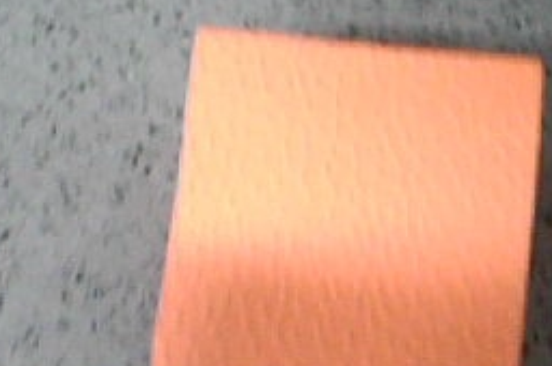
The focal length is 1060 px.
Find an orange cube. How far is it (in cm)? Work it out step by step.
Pixel: (354, 227)
Edges: (174, 209), (530, 245)
Apparent span = √((530 - 174)² + (245 - 209)²) = 358 px
True span ≈ 6.0 cm
Depth = focal length · true span / apparent span = 1060 · 6.0 / 358 = 17.8 cm
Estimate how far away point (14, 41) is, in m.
0.254
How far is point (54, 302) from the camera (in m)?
0.239
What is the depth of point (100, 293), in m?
0.239
